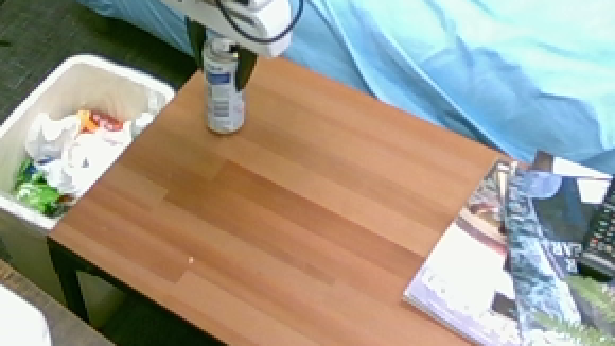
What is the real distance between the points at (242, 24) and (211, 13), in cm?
5.4
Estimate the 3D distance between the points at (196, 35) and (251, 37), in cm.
11.9
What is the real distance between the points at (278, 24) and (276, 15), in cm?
1.2
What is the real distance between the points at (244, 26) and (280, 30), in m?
0.046
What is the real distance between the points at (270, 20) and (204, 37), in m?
0.168
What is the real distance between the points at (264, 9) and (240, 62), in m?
0.121
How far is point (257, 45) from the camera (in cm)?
101.5
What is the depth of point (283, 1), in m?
0.985
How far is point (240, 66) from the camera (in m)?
1.080
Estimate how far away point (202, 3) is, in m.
1.047
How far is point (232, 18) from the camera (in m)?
1.020
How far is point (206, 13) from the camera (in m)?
1.053
